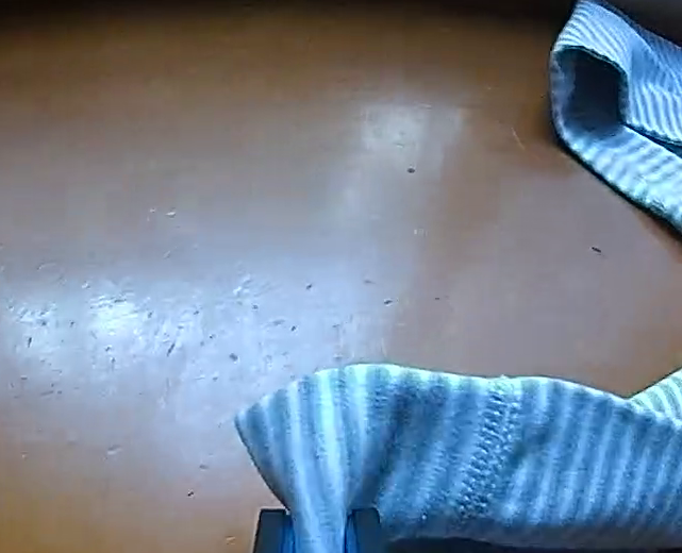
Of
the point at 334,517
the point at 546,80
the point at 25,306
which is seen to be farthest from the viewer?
the point at 546,80

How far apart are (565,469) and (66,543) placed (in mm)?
106

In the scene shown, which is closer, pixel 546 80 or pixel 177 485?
pixel 177 485

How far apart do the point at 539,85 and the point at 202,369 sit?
20.4 cm

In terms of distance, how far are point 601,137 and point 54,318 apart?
222 millimetres

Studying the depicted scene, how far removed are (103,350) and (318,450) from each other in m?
0.075

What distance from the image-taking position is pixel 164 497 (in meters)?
0.136

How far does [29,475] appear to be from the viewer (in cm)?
13.2

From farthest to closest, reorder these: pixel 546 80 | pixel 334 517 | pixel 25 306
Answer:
pixel 546 80
pixel 25 306
pixel 334 517

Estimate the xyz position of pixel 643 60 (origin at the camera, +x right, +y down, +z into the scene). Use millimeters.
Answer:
(152, -112, 293)

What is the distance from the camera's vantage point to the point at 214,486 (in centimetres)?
14.0

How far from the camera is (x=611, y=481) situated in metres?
0.118

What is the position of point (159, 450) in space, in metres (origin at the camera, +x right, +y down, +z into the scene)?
(-0.042, 0.040, 0.143)

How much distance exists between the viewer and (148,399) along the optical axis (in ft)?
0.493

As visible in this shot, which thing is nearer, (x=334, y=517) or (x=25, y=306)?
(x=334, y=517)

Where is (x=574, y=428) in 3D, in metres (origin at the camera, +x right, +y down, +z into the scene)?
(0.045, 0.028, 0.118)

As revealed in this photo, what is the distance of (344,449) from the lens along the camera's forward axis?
10.8 centimetres

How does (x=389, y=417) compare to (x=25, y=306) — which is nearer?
(x=389, y=417)

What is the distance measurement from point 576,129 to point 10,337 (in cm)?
22.5

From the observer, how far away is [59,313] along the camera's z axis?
16.0 centimetres

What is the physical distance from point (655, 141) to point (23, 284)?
262 mm

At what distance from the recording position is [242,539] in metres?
0.133

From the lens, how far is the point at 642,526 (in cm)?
12.1
